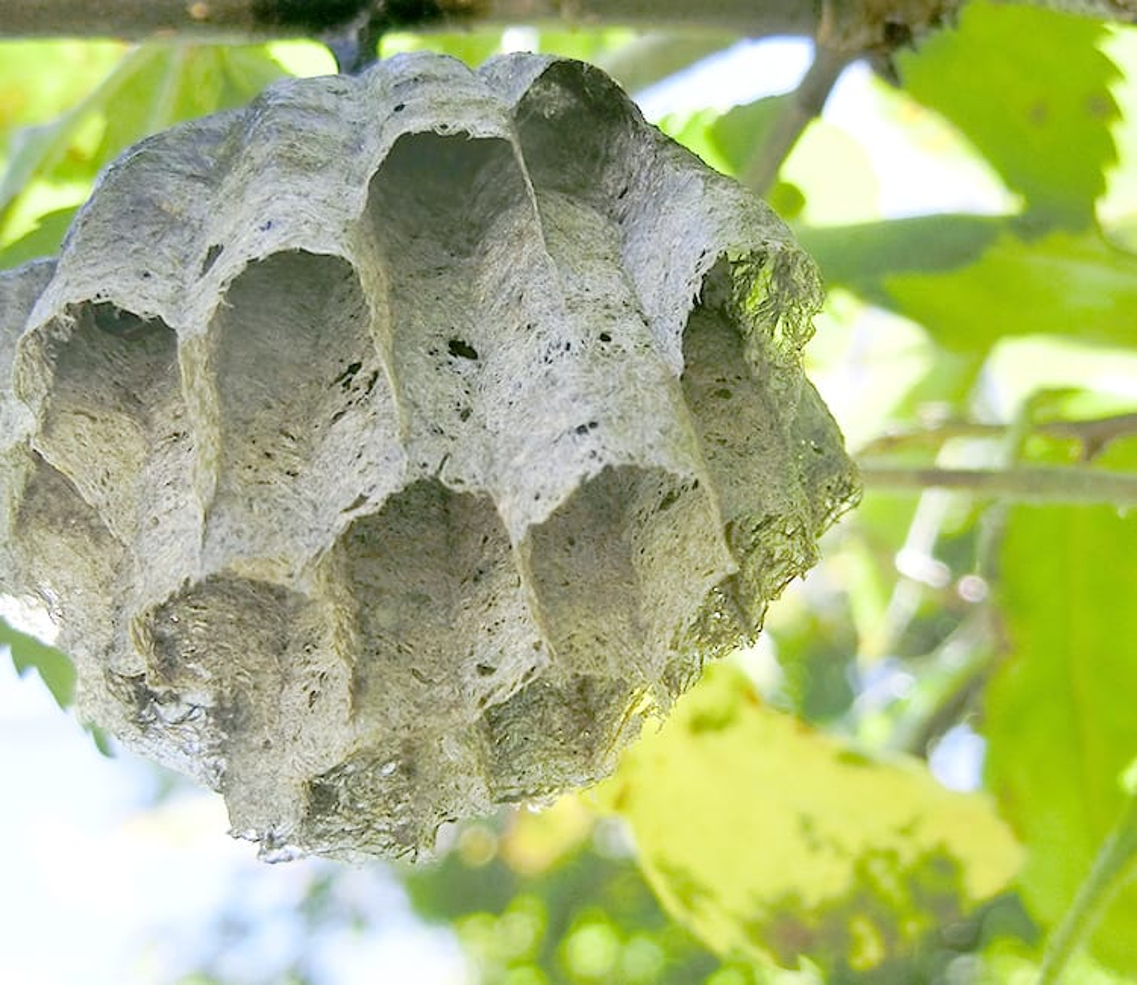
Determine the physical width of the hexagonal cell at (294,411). 0.6 cm
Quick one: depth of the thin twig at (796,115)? 10.3 cm
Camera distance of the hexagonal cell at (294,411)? 8.0 cm
